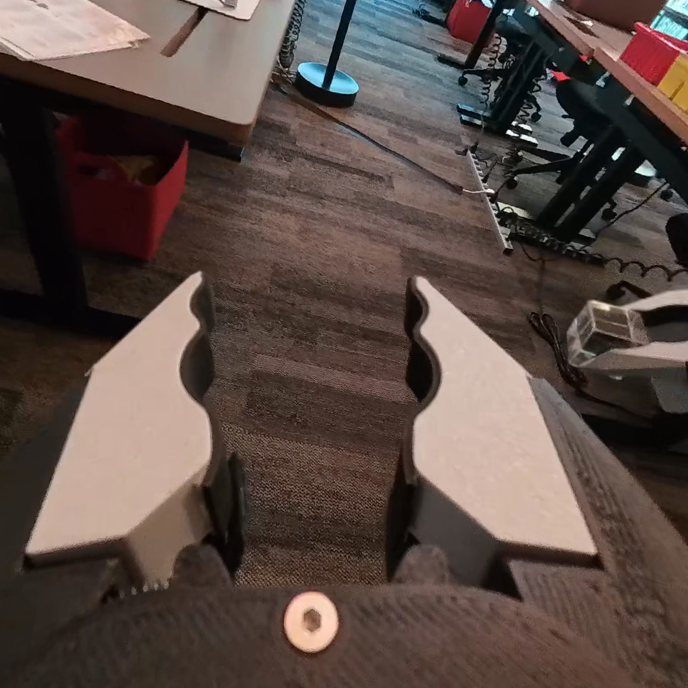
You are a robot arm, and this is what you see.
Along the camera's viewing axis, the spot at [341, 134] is 2246 mm out.
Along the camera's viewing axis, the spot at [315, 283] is 1502 mm out.
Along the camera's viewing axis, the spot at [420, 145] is 2467 mm out.
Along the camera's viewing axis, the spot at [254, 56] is 791 mm out.
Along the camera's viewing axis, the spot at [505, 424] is 84 mm out.
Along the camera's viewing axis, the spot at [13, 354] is 1013 mm out.
